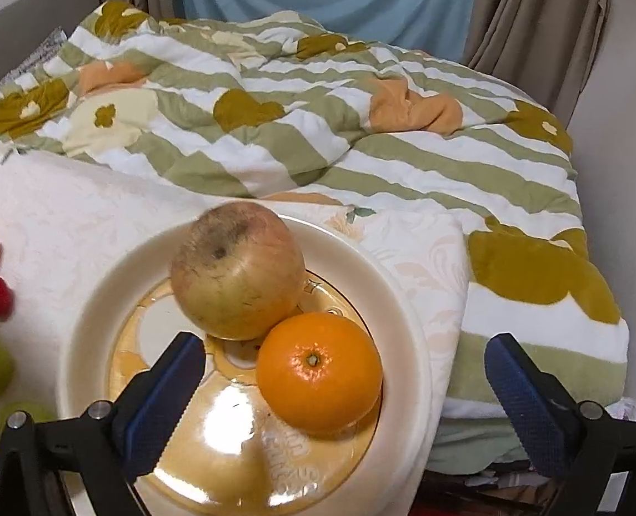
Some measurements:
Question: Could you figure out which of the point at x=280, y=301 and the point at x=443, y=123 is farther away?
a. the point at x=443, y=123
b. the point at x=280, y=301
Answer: a.

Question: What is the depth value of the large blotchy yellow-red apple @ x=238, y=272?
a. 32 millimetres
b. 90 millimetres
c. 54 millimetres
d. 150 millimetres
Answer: d.

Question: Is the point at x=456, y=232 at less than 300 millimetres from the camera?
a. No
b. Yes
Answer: b.

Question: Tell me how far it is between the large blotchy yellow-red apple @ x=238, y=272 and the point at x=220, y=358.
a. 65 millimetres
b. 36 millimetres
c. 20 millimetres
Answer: a.

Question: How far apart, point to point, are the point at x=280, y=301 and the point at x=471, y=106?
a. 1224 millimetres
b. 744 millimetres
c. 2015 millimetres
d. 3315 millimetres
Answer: b.

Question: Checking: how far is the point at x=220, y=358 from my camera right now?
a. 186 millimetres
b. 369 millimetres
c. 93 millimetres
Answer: a.

